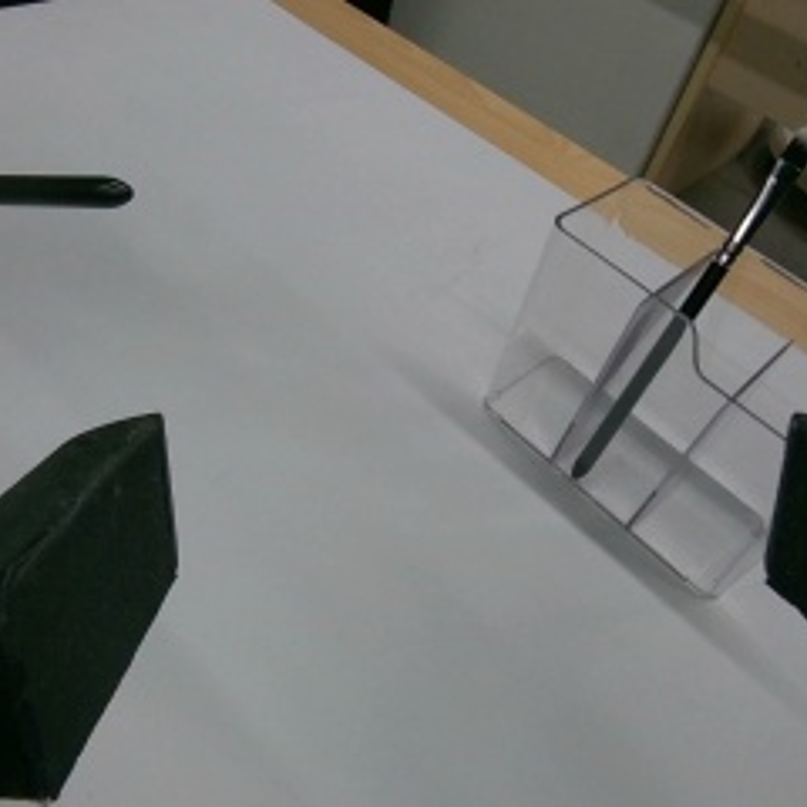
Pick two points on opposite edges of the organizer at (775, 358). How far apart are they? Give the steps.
Physical size: about 11.3 cm
Edge pixels: (585, 496), (773, 267)
Size in the image = sqrt((773 - 585)^2 + (496 - 267)^2) = 296 px
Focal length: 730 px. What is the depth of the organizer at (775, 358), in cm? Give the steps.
Distance from the camera = focal length * physical size / size in the image = 730 * 11.3 / 296 = 27.9 cm
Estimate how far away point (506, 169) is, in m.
0.47
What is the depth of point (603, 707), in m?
0.25
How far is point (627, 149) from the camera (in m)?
1.51
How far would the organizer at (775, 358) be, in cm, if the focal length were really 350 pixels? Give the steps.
Distance from the camera = focal length * physical size / size in the image = 350 * 11.3 / 296 = 13.4 cm
